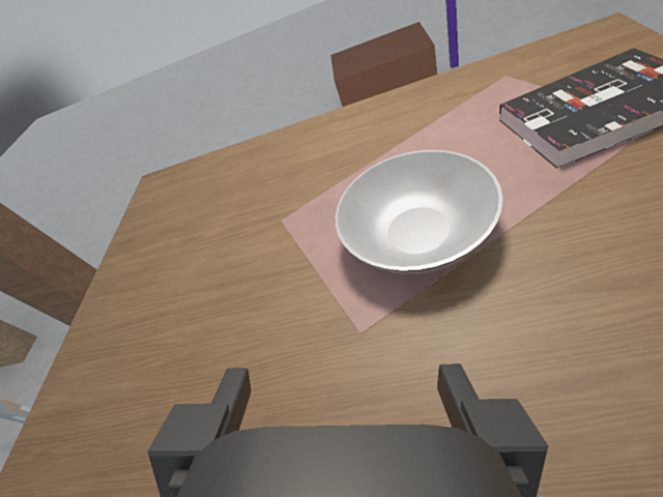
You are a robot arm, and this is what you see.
What depth would a depth sensor at the camera report for the bowl at <419, 211>?
a. 0.829 meters
b. 0.231 meters
c. 1.573 meters
d. 0.437 meters
Answer: d
From the camera, how far is the spot at <653, 178>?
a. 0.101 meters
b. 0.156 meters
c. 0.369 meters
d. 0.240 meters
Answer: c
Please tell me the depth of the book at <589, 108> as seen from the camera.
a. 0.238 meters
b. 0.423 meters
Answer: b
